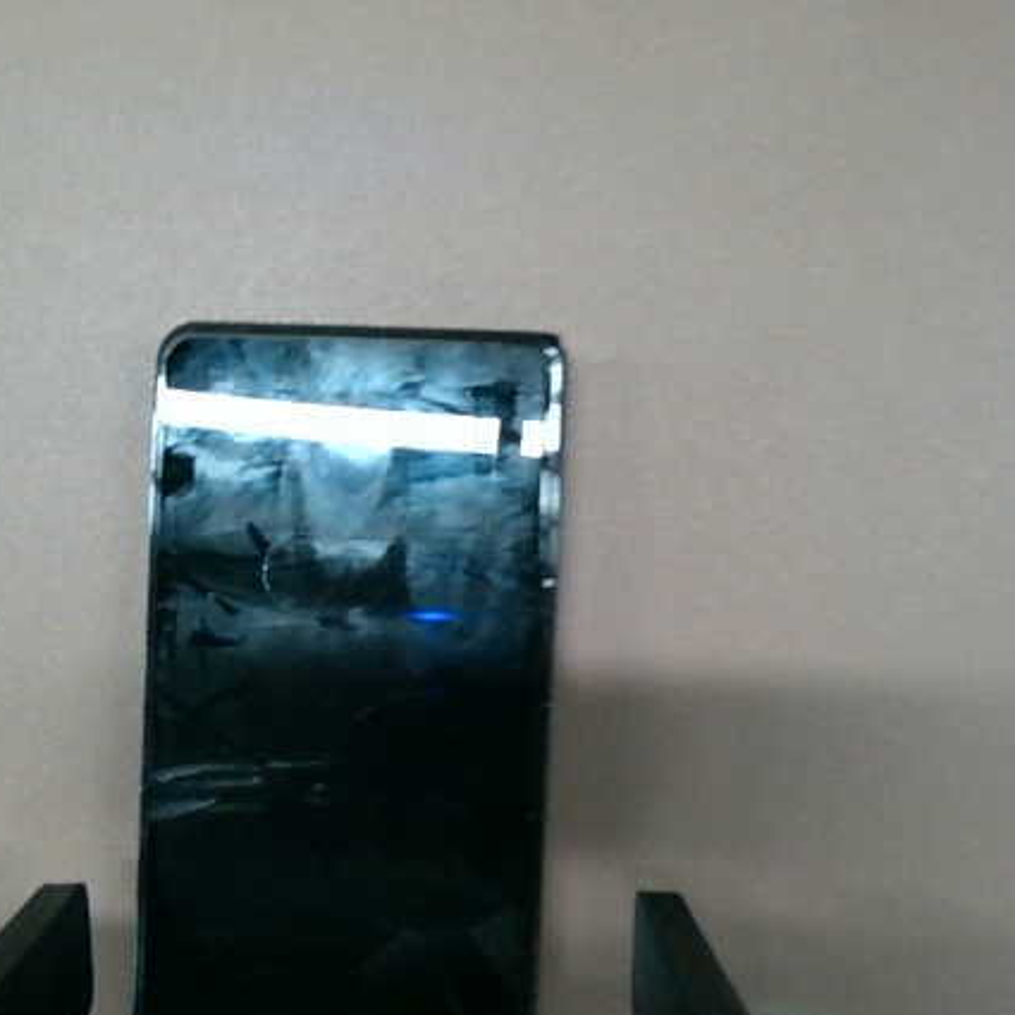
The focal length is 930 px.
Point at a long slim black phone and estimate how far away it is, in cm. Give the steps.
Position in the image: (354, 500)
Opposite edges: (146, 733), (544, 746)
Size in pixels = √((544 − 146)² + (746 − 733)²) = 398 px
Physical size ≈ 7.0 cm
Distance = focal length × physical size ÷ size in pixels = 930 × 7.0 ÷ 398 = 16.4 cm
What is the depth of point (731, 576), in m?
0.17
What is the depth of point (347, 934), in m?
0.16
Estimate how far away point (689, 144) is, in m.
0.17
